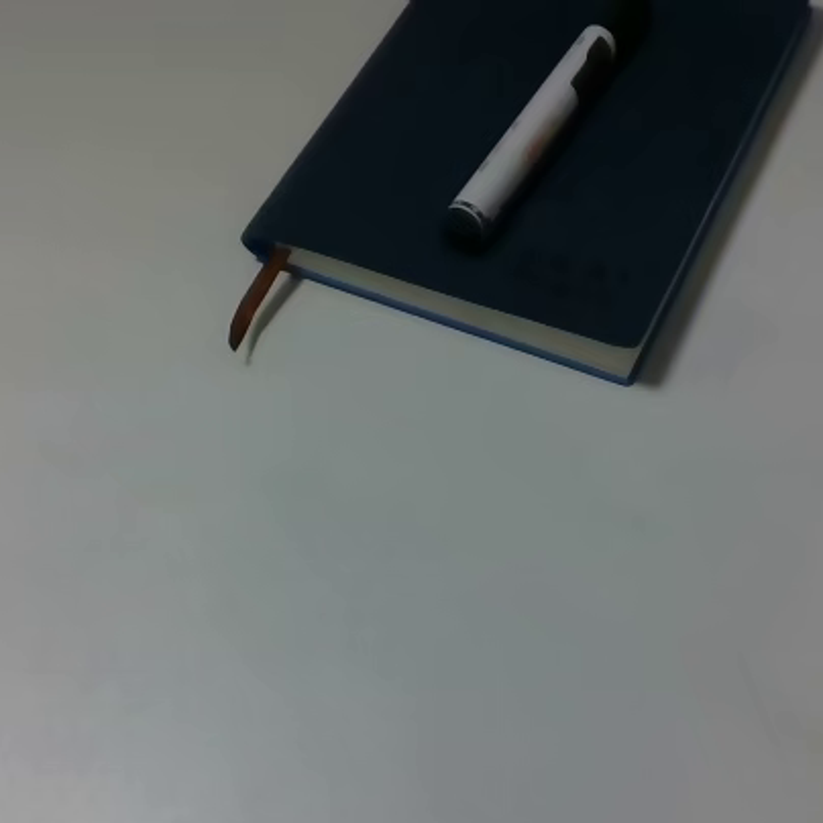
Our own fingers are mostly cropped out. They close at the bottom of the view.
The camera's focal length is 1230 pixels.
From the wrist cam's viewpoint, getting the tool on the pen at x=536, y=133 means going up.
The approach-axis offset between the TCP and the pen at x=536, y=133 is 0.351 metres.
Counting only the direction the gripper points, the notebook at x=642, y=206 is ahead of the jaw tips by 0.338 metres.
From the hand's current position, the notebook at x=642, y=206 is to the right.
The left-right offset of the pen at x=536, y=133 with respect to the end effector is 0.037 metres to the right.
